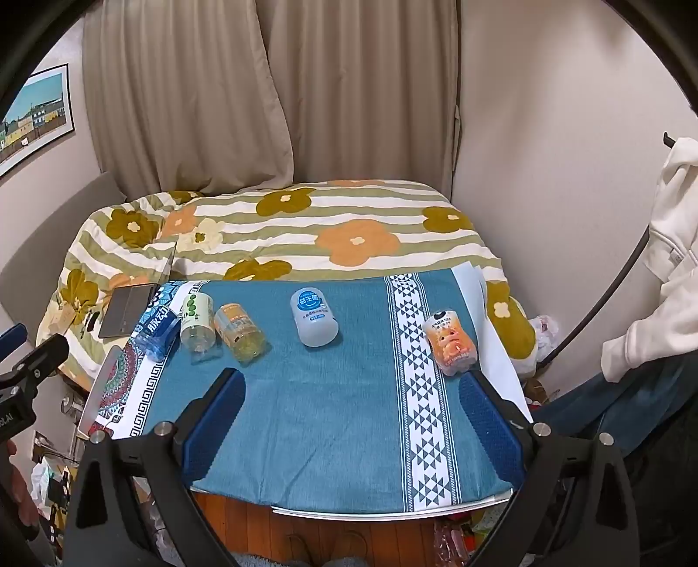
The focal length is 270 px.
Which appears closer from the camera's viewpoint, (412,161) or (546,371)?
(546,371)

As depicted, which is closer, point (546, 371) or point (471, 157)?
point (546, 371)

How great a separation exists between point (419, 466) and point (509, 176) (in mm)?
1058

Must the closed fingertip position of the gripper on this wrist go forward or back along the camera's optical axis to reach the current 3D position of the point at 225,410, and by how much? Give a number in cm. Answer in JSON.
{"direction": "back", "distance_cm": 4.1}

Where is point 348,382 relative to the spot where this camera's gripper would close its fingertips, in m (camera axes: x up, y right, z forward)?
(-0.084, -0.002, 0.239)

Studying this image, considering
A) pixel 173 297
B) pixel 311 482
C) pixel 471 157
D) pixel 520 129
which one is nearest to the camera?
pixel 311 482

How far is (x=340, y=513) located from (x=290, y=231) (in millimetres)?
938

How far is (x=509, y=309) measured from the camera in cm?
59.1

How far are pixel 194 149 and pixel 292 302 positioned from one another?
4.684 ft

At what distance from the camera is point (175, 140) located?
1101 mm

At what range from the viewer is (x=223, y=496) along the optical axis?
24.3 centimetres

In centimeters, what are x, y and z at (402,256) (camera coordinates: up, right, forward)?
(13.6, 17.3, 86.1)

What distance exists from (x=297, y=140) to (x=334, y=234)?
29.17 inches

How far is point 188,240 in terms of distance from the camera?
101.2 cm

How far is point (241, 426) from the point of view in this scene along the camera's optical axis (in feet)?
1.041

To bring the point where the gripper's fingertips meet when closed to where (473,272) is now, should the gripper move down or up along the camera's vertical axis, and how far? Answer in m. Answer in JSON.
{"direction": "up", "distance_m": 0.086}

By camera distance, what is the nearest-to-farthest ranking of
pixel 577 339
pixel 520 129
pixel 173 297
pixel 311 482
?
pixel 311 482 → pixel 173 297 → pixel 577 339 → pixel 520 129

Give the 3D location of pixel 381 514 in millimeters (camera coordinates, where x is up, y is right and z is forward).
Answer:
(-253, 38, 235)

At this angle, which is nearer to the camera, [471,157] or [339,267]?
[339,267]

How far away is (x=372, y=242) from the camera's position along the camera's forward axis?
0.925 meters

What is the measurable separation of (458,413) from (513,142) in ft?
3.300

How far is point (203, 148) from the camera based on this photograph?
3.921ft

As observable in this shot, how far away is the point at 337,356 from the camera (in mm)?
400

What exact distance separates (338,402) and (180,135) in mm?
1612

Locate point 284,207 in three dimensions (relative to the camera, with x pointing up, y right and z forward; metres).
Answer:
(0.398, -0.286, 1.113)

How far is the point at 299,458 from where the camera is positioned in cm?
28.9

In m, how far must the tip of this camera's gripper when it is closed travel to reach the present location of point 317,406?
0.246
